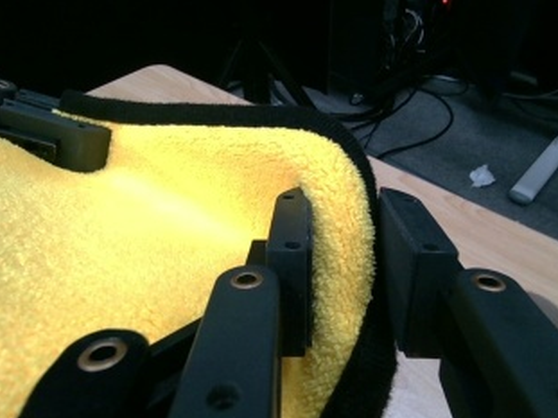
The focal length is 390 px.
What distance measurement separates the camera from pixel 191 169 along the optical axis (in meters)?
0.15

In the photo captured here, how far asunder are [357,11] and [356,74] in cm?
22.9

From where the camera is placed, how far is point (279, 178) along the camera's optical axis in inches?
4.39

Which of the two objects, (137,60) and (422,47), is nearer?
(137,60)

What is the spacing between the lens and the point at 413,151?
1.36m

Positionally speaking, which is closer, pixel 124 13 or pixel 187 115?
pixel 187 115

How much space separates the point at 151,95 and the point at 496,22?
4.119 ft

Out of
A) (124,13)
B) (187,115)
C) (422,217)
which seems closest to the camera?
(422,217)

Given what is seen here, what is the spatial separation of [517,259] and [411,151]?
114.1 centimetres

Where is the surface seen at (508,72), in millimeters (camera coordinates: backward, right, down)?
(-1196, 745, -443)

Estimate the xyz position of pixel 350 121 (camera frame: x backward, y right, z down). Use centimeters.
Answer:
(-149.9, 28.1, -34.2)

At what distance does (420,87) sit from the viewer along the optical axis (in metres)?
1.66

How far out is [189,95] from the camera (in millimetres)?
497

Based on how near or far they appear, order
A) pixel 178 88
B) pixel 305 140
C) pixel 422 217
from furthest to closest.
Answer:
1. pixel 178 88
2. pixel 305 140
3. pixel 422 217

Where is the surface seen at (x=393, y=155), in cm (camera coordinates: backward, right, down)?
(-135.1, 40.8, -19.1)

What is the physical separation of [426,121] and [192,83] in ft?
3.93

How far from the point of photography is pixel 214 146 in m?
0.13

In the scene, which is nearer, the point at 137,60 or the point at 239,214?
the point at 239,214

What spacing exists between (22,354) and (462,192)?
4.166ft

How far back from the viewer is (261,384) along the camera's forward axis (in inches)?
1.85

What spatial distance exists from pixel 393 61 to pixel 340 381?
1643mm

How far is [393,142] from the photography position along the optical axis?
1.40m

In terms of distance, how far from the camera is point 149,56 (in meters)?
1.22
